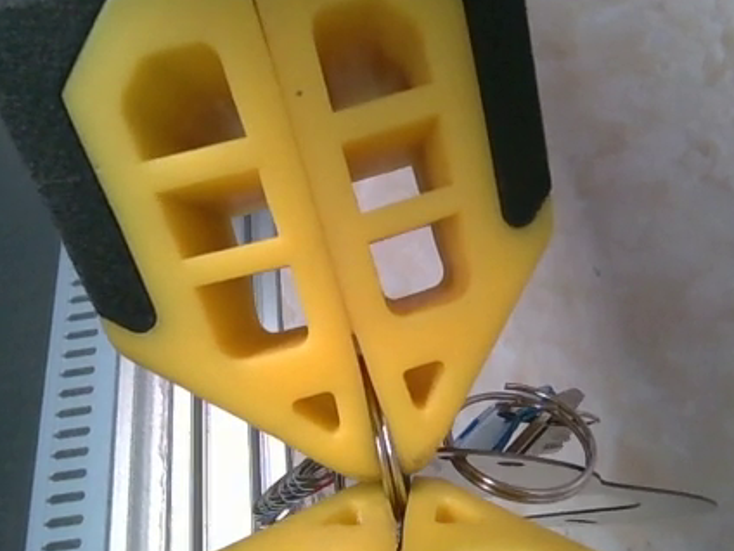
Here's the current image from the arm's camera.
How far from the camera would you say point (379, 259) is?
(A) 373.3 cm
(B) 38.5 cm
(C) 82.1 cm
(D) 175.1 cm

B

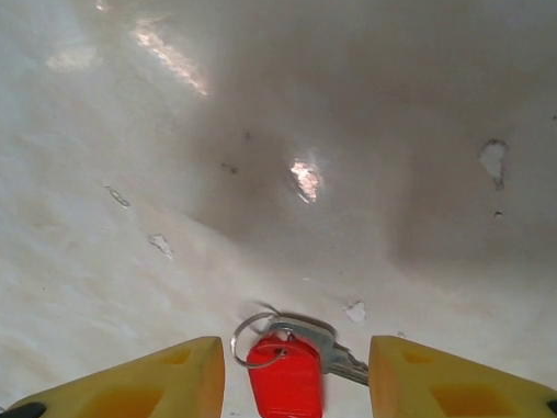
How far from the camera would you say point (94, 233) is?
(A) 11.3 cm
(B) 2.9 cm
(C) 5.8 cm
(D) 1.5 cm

A

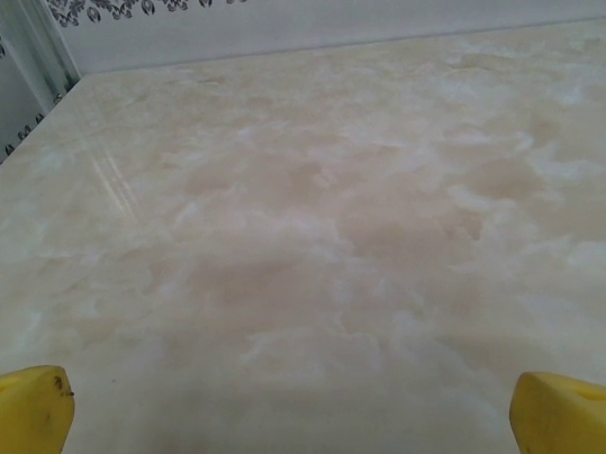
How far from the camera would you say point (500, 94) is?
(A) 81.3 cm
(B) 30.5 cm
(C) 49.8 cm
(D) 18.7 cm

B

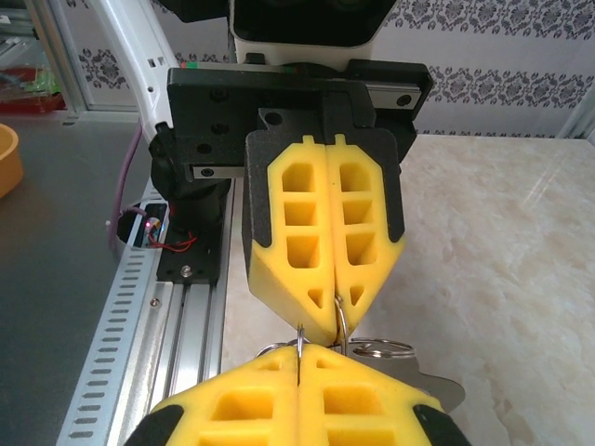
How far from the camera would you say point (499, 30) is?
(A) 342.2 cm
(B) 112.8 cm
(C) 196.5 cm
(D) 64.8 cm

D

